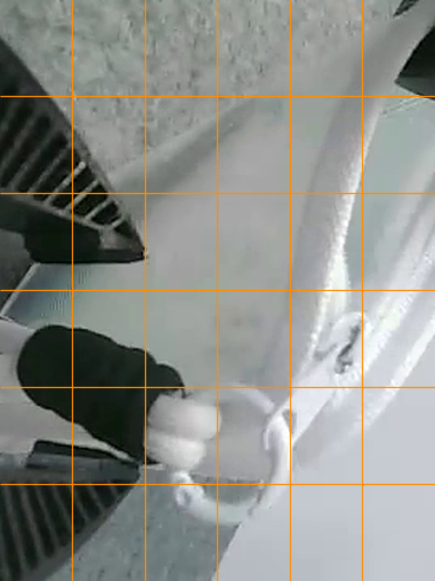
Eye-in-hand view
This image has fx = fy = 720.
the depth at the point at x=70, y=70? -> I'd say 301 millimetres.
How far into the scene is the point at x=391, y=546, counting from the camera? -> Roughly 481 millimetres from the viewpoint.
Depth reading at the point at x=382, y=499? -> 505 millimetres from the camera.
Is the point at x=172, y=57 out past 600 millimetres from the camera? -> No
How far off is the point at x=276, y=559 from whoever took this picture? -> I'd say 506 millimetres.
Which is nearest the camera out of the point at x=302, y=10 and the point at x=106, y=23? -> Going with the point at x=106, y=23.
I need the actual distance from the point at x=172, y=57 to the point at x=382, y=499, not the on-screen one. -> Straight line: 334 millimetres.
